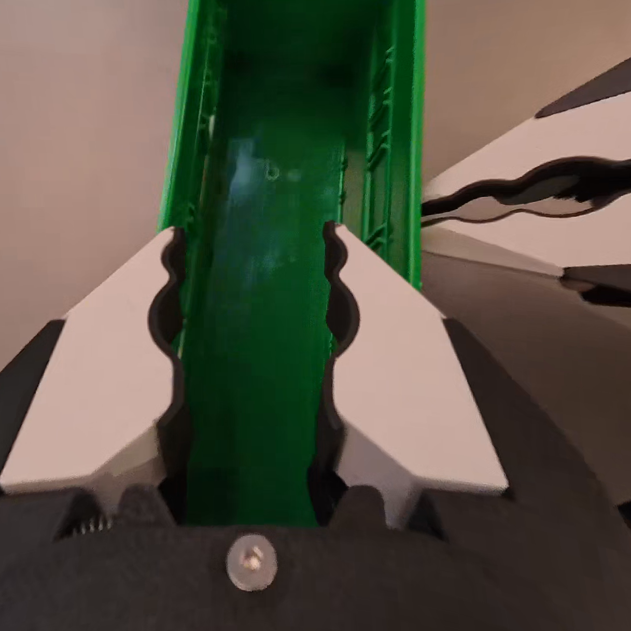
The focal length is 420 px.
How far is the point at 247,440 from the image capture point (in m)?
0.196

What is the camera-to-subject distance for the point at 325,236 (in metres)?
0.143

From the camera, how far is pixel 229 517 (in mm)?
192

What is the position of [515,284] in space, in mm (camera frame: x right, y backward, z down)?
(135, -315, -26)

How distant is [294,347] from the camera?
207 mm

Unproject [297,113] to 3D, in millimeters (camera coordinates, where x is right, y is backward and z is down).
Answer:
(-13, -255, -131)

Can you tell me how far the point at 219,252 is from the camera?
21.3 cm

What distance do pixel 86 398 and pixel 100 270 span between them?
0.225 m

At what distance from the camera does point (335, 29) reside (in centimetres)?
22.6

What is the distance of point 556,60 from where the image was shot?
0.348m

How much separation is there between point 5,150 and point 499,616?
353 mm

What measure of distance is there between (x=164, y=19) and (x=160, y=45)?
0.025 metres

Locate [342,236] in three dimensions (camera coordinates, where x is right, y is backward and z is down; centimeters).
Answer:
(0.7, -12.4, -2.5)

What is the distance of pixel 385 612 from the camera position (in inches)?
1.99

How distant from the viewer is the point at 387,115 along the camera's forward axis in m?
0.196
